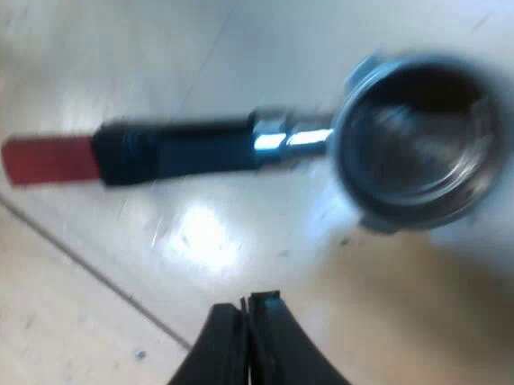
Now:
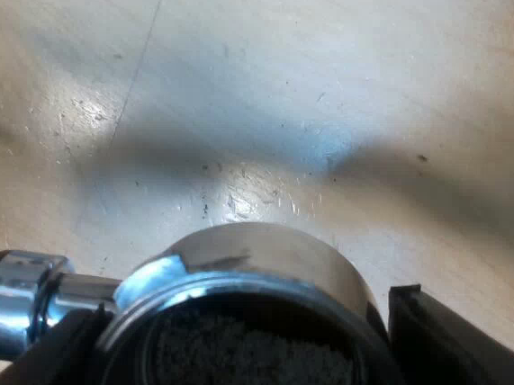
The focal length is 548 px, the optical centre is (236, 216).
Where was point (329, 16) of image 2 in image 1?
out of view
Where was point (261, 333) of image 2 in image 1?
moved
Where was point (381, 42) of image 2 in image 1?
out of view
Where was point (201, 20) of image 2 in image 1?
out of view
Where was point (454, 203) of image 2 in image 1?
out of view
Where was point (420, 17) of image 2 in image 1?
out of view
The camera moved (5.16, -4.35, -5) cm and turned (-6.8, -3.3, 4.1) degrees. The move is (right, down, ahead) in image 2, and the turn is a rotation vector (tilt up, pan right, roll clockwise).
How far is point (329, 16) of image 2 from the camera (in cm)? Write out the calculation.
Same point in image 1: out of view, so can't triangulate
Depth by eye ≈ 25.3 cm
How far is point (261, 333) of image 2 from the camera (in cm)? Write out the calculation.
Same point in image 1: it moved, so can't triangulate
Depth by eye ≈ 11.9 cm
